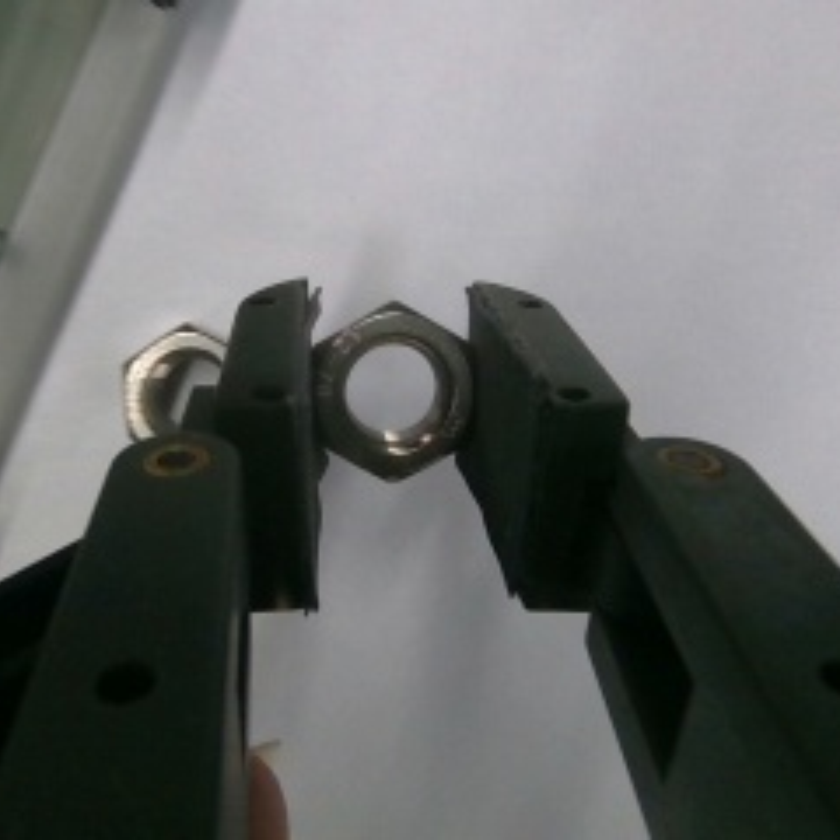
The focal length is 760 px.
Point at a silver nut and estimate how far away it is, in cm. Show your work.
Position in the image: (390, 453)
Opposite edges: (358, 324), (429, 464)
Size in pixels = sqrt((429 - 358)^2 + (464 - 324)^2) = 157 px
True size ≈ 2.1 cm
Depth = focal length * true size / size in pixels = 760 * 2.1 / 157 = 10.2 cm
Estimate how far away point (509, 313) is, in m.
0.10
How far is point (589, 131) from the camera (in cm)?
13.1
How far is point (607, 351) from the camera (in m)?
0.13
